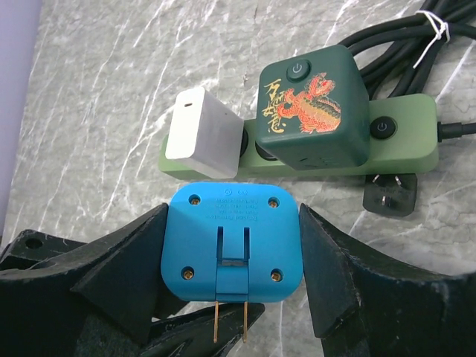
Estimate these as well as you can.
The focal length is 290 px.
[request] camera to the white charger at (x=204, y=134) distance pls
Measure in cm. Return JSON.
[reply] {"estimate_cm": 21.0}
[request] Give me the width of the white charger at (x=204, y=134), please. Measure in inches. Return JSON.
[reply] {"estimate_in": 2.4}
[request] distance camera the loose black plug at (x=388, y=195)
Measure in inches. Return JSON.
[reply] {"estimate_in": 8.3}
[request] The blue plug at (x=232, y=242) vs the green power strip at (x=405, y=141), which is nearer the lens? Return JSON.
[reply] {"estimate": "blue plug"}
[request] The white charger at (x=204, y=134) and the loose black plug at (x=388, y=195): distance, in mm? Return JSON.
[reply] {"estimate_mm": 139}
